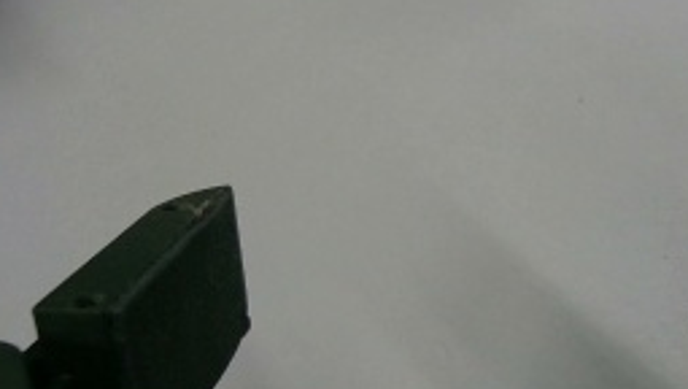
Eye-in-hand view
the point at (627, 41) range from camera (m) = 0.182
lens-to-point at (101, 349) distance (m) = 0.069
camera depth of the point at (492, 168) (m) = 0.172
proximity winner the point at (565, 301) vs the point at (55, 328) = point at (55, 328)
the point at (492, 168) to the point at (211, 301) dist (m) = 0.107
the point at (325, 266) to the point at (101, 349) straight line (m) = 0.109
3D dist the point at (55, 328) to the point at (565, 301) (m) = 0.113
